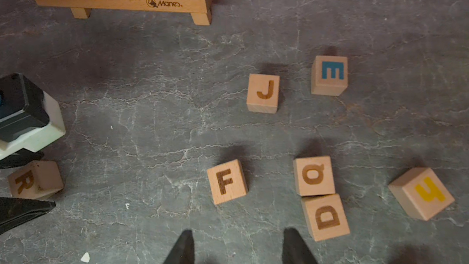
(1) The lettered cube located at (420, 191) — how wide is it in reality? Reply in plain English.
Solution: The width across the lettered cube located at (420, 191) works out to 3.6 cm.
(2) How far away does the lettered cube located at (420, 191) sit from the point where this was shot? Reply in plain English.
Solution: The distance between the camera and the lettered cube located at (420, 191) comes out to 21.4 cm.
